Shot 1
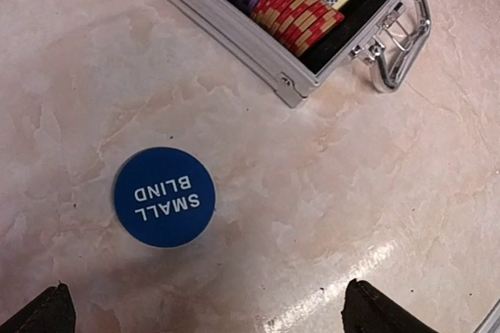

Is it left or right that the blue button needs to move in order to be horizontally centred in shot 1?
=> right
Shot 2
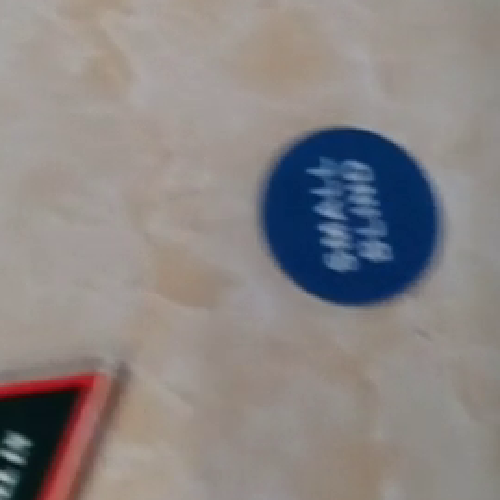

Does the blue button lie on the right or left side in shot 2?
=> right
